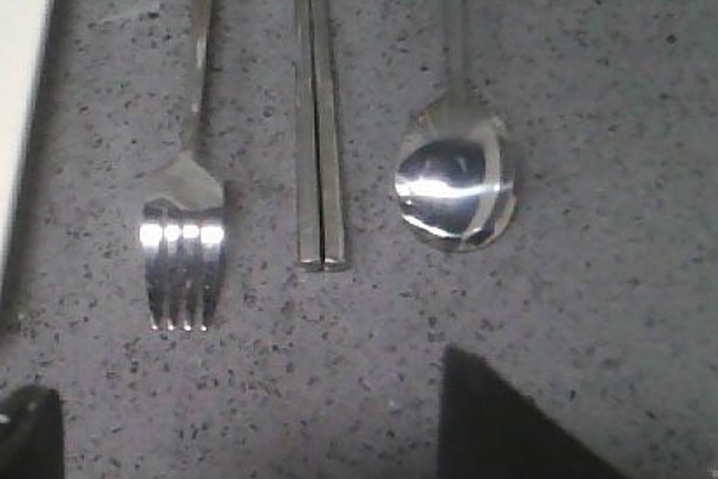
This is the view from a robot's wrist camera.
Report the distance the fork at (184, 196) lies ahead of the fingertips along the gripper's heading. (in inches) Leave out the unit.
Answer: 6.1
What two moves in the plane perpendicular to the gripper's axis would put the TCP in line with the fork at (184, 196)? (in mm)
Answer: left: 21 / down: 20
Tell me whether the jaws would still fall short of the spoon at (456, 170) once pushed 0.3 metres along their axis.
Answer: No
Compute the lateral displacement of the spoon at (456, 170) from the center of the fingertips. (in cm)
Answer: right: 6.4
